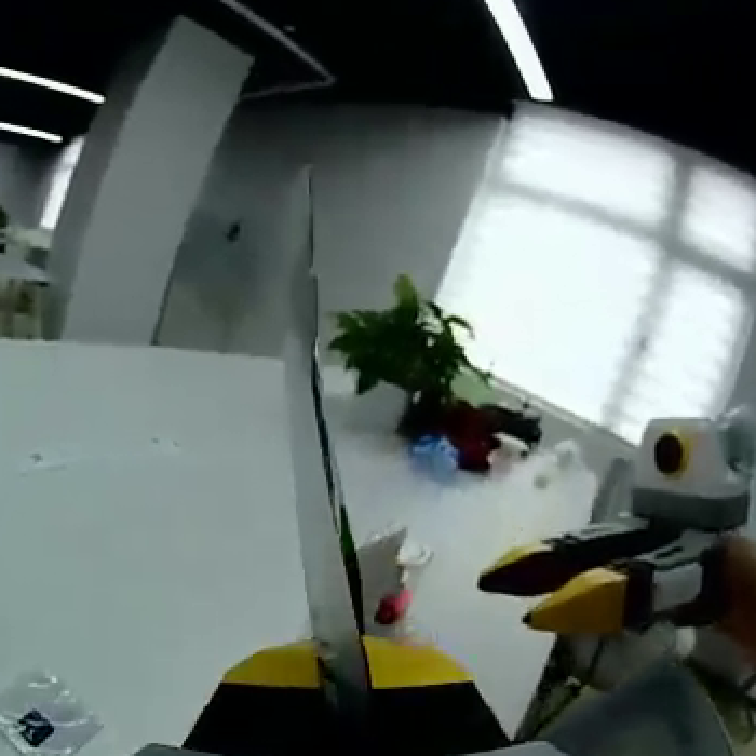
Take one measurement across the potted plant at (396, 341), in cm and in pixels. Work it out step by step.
Physical size ≈ 31.4 cm
Edge pixels: (364, 311), (455, 397)
Apparent size = √((455 - 364)² + (397 - 311)²) = 125 px
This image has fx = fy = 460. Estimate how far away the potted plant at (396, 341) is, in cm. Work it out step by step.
Distance from the camera = focal length × physical size / apparent size = 460 × 31.4 / 125 = 115.6 cm
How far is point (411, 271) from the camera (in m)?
2.51
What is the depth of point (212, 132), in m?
2.31
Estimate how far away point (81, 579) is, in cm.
34.5
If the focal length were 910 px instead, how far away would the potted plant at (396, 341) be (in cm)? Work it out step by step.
Distance from the camera = focal length × physical size / apparent size = 910 × 31.4 / 125 = 228.6 cm
